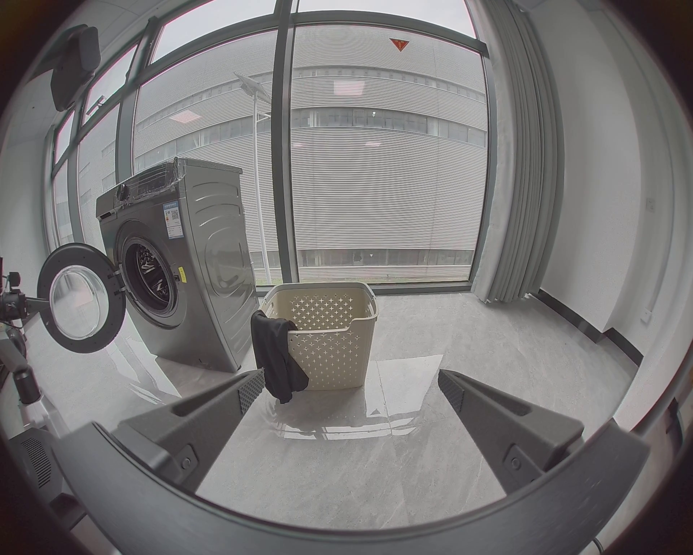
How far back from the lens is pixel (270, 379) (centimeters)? Somewhere near 51 cm.
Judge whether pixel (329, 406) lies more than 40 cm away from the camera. yes
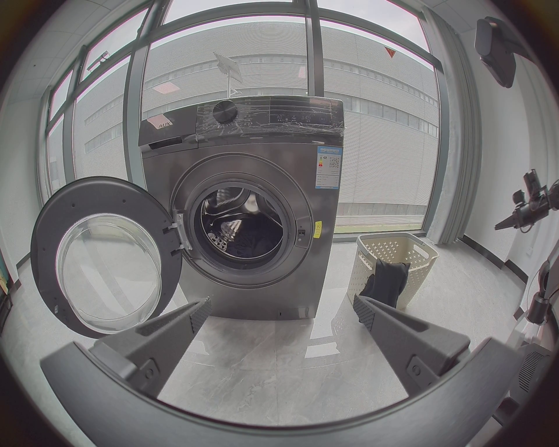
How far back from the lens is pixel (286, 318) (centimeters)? Somewhere near 62 cm.
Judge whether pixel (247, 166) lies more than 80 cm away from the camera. no
